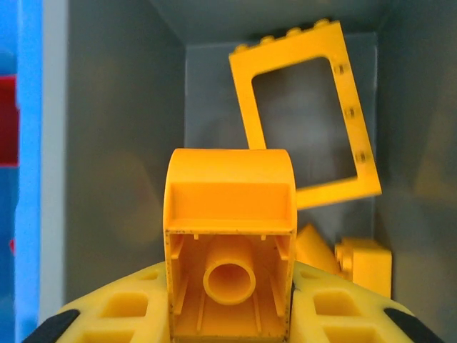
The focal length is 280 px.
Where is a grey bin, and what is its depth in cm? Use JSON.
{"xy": [138, 87], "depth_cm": 14.0}
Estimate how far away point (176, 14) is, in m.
0.161
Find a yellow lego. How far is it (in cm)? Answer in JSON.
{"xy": [230, 209], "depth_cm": 6.6}
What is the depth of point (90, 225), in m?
0.107
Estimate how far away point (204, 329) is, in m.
0.068
